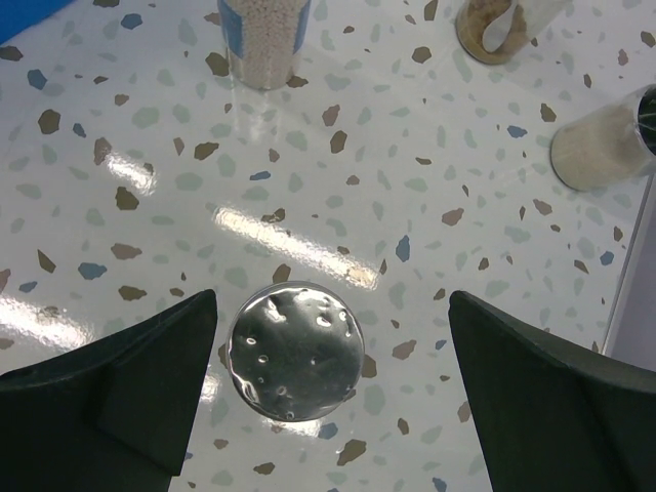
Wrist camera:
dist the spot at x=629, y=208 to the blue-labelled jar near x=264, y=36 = 36.4 centimetres.
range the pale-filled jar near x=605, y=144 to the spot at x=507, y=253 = 11.3 centimetres.
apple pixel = Not visible.
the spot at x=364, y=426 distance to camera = 31.7 centimetres.
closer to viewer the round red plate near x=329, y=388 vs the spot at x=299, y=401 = Can't see any round red plate.
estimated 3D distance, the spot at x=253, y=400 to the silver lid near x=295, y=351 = 2.5 centimetres.
